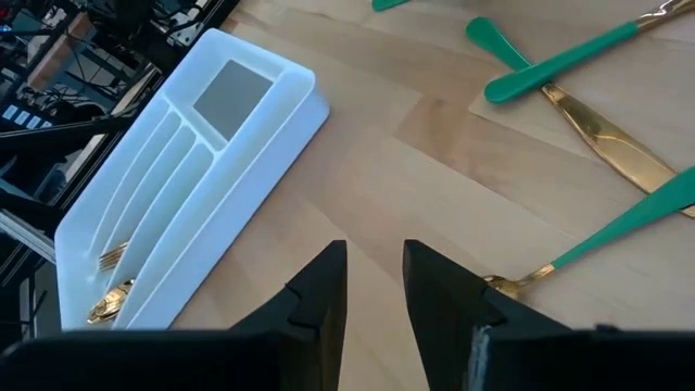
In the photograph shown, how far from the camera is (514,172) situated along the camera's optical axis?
0.807 ft

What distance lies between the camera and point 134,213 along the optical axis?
0.457 metres

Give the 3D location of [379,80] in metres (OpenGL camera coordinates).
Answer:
(0.033, 0.117, -0.356)

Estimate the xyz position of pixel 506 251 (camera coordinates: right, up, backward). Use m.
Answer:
(0.104, -0.036, -0.228)

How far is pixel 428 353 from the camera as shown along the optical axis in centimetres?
8.6

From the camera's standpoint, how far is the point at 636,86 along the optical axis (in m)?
0.225

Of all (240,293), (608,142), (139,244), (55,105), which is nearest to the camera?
(608,142)

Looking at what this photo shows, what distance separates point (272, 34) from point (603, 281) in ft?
1.655

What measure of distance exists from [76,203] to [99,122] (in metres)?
0.165

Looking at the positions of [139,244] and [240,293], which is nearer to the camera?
[240,293]

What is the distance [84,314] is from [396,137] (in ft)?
1.369

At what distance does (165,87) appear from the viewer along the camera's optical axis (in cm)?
52.1

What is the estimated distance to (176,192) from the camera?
1.362ft

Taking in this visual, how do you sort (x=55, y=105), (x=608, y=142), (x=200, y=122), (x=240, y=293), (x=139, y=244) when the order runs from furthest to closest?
(x=55, y=105)
(x=200, y=122)
(x=139, y=244)
(x=240, y=293)
(x=608, y=142)

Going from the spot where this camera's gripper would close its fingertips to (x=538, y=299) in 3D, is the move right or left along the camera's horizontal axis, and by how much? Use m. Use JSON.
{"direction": "right", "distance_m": 0.103}

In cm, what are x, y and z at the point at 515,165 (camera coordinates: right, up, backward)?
(11.9, 2.2, -24.7)

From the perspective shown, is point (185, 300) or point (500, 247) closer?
point (500, 247)

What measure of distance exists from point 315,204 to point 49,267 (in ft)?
1.883

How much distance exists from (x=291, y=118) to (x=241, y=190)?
8.5 cm

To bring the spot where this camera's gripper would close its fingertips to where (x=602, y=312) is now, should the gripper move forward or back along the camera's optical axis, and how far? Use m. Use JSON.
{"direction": "forward", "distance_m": 0.081}

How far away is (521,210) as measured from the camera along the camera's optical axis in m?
0.233

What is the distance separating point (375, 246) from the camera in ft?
0.923

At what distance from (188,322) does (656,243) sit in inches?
15.21

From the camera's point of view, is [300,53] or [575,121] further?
[300,53]

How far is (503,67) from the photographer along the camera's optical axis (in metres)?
0.284

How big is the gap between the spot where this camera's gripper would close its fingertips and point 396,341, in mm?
159

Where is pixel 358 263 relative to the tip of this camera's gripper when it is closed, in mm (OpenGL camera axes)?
(-1, -35, -174)
